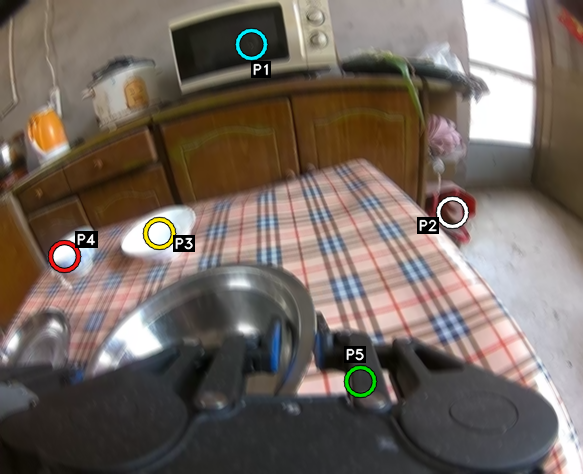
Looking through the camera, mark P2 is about 98.9 centimeters away.
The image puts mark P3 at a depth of 50.2 centimeters.
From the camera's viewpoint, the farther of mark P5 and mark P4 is mark P4.
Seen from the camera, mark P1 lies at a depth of 58.6 centimeters.
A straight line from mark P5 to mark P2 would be 115.2 centimeters long.
